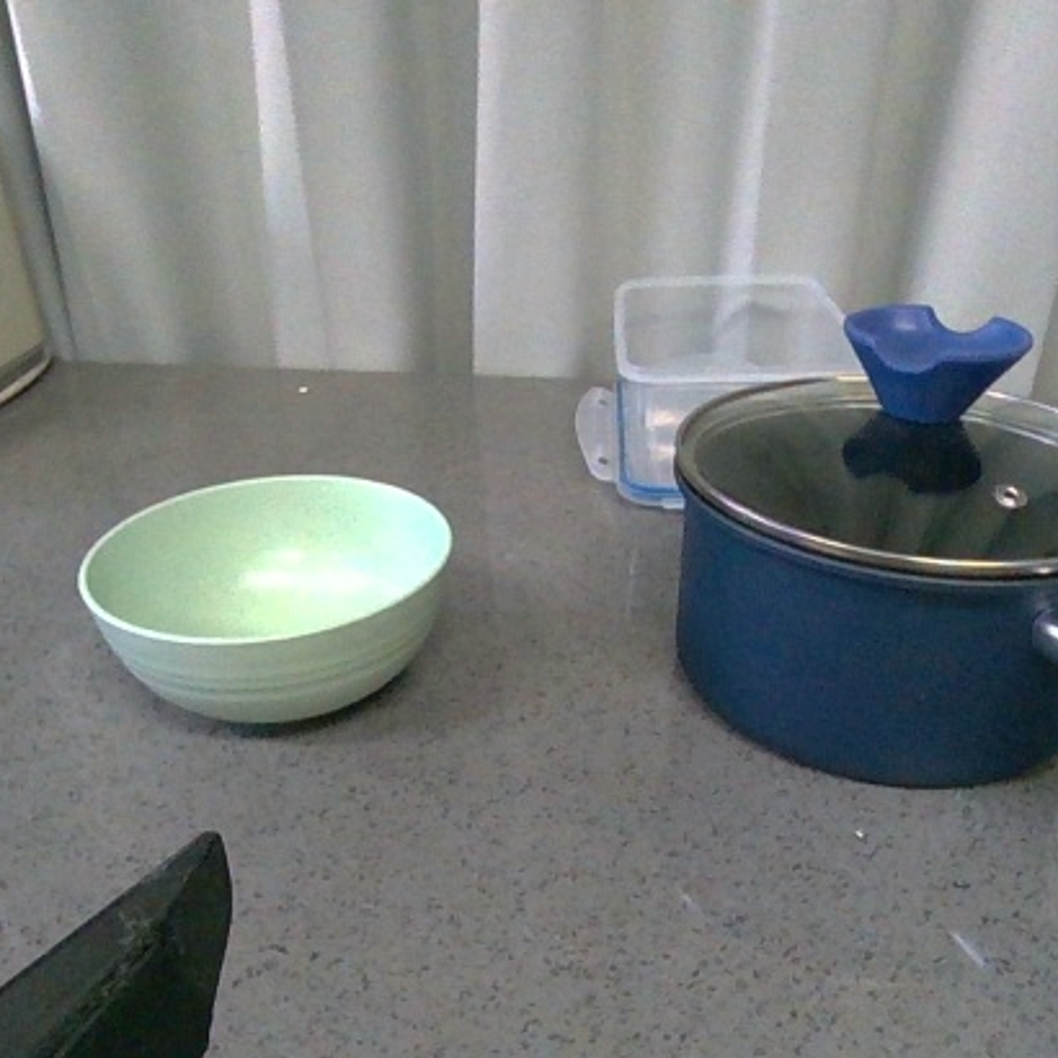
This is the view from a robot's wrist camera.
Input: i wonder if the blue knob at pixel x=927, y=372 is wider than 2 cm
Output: yes
